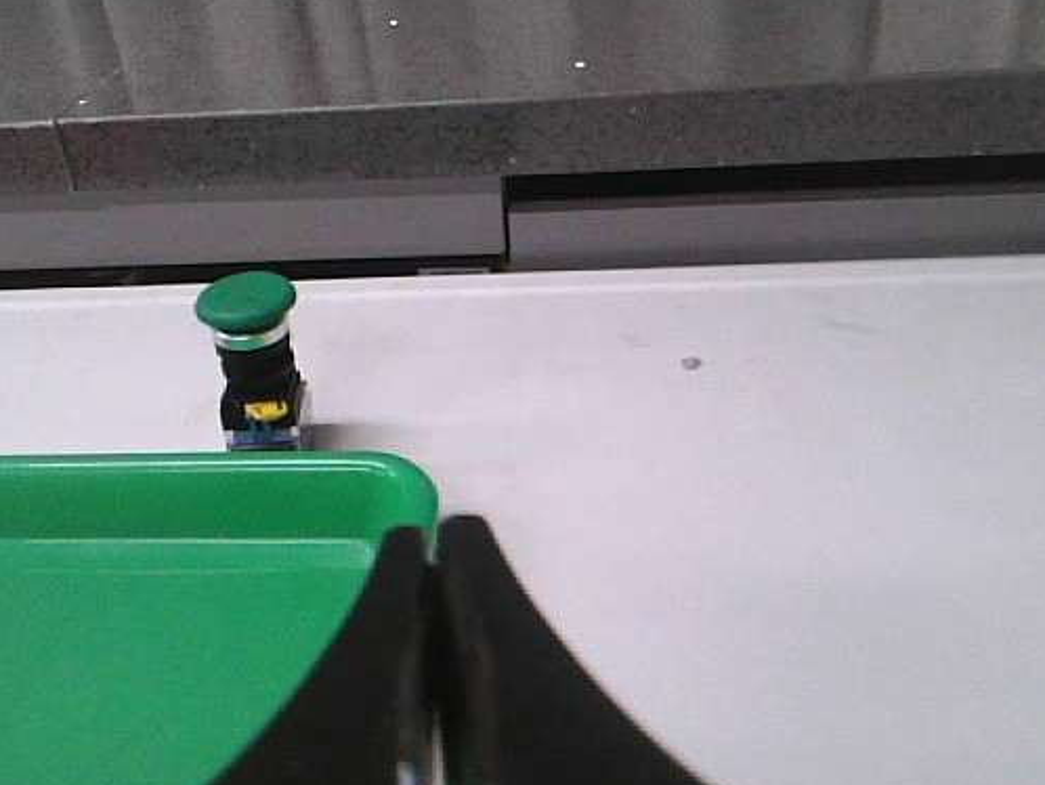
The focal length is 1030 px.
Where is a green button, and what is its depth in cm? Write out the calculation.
Location: (248, 301)
Edges: (198, 302), (294, 302)
Apparent size = 294 − 198 = 96 px
Actual size ≈ 3.6 cm
Depth = focal length × actual size ÷ apparent size = 1030 × 3.6 ÷ 96 = 38.6 cm
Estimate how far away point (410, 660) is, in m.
0.083
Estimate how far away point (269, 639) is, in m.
0.344
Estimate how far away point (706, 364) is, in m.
0.462
